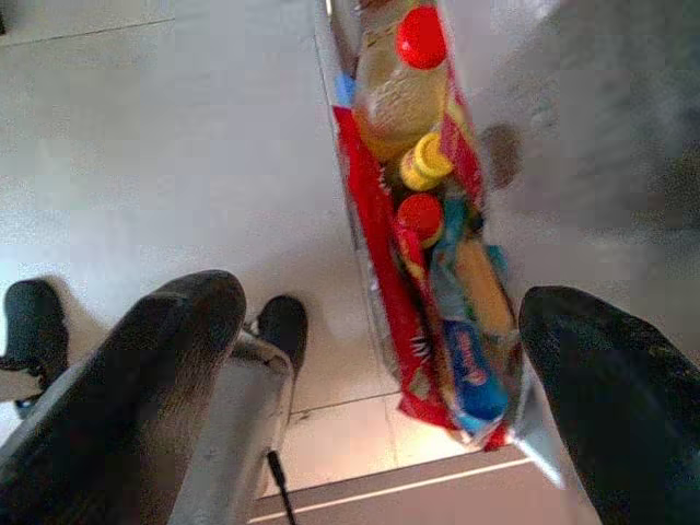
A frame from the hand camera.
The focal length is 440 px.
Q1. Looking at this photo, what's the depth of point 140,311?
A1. The range from the camera to point 140,311 is 74 mm.

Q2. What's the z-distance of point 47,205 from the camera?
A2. The estimated depth of point 47,205 from the camera is 636 mm.

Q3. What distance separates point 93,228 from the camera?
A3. Point 93,228 lies at roughly 640 mm from the camera.

